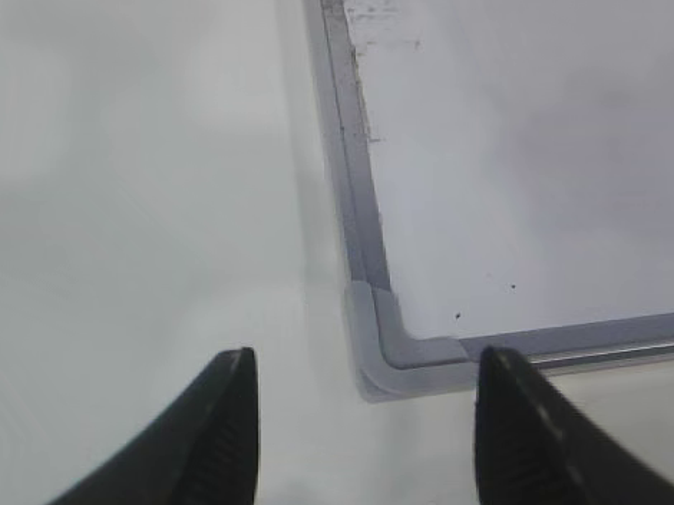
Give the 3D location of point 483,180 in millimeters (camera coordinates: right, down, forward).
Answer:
(66, -32, 312)

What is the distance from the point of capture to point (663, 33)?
1.125 ft

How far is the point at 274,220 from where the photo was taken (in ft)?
1.015

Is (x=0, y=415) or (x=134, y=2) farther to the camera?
(x=134, y=2)

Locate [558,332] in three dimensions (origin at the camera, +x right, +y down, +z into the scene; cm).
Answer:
(9.1, 3.3, 29.1)

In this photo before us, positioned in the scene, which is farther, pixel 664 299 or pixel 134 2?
pixel 134 2

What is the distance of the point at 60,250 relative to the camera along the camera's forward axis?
0.302 m

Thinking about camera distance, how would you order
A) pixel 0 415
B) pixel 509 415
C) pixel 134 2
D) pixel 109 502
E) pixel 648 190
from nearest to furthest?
pixel 109 502
pixel 509 415
pixel 0 415
pixel 648 190
pixel 134 2

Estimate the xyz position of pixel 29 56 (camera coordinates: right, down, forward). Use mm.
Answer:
(-144, -92, 333)

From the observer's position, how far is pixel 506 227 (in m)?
0.305

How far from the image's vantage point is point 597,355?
28.8 cm

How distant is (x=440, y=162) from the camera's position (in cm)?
31.4

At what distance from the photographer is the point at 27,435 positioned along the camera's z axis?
0.911 feet

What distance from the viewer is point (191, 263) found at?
0.302 meters

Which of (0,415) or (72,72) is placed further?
(72,72)

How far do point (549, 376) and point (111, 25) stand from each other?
259 mm

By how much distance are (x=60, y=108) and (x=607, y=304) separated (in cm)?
25.6

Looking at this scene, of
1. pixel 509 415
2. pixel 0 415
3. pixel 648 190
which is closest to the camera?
pixel 509 415

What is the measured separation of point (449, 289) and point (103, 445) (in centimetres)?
14.8

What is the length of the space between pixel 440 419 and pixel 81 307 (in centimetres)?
15.3

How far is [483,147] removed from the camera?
31.8 centimetres

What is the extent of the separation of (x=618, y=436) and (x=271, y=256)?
159 mm
